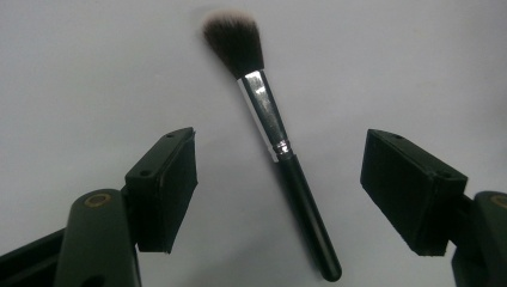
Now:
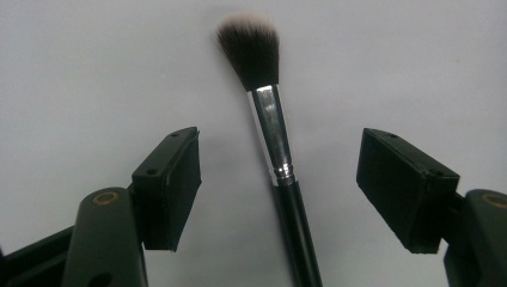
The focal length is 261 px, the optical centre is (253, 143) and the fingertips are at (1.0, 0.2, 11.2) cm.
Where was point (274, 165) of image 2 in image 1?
[272, 143]
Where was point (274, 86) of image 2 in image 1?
[261, 71]
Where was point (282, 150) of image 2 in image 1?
[278, 127]
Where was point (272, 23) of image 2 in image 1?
[249, 16]
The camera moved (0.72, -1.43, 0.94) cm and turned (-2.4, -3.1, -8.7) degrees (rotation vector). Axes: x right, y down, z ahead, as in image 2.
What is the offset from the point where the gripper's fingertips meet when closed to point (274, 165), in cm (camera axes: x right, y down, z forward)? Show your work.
Match in image 1: (272, 143)
Lens distortion: small
With the camera's turn undone = (272, 143) rotated by (2.4, 3.1, 8.7) degrees = (287, 136)
Parallax in y = 136 - 165 = -29 px
Pixels from centre = 136 - 143 = -7 px
Depth = (focal length · move down - pixels from centre · move ahead) / parallax = (261 · (-1.43) - (-7) · 0.94) / (-29) = (-373.23 - (-6.58)) / (-29) = -366.65 / (-29) = 12.6 cm
Right of the camera = (x - centre x) · depth / focal length = (274 - 253) · 12.6 / 261 = 1.0 cm
Down from the camera = (y - centre y) · depth / focal length = (165 - 143) · 12.6 / 261 = 1.1 cm
Offset = (right, down, depth) - fingertips = (1.0, 1.1, 12.6) - (1.0, 0.2, 11.2) = (0.0, 0.9, 1.4) cm
Between the fingers? maybe
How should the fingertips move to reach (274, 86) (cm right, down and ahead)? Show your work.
Match in image 1: (261, 71)
Lens distortion: small
With the camera's turn undone = (261, 71) rotated by (2.4, 3.1, 8.7) degrees = (287, 62)
Parallax in y = 62 - 86 = -24 px
Pixels from centre = 62 - 143 = -81 px
Depth = (focal length · move down - pixels from centre · move ahead) / parallax = (261 · (-1.43) - (-81) · 0.94) / (-24) = (-373.23 - (-76.14)) / (-24) = -297.09 / (-24) = 12.4 cm
Right of the camera = (x - centre x) · depth / focal length = (274 - 253) · 12.4 / 261 = 1.0 cm
Down from the camera = (y - centre y) · depth / focal length = (86 - 143) · 12.4 / 261 = -2.7 cm
Offset = (right, down, depth) - fingertips = (1.0, -2.7, 12.4) - (1.0, 0.2, 11.2) = (0.0, -2.9, 1.2) cm
Between the fingers? no
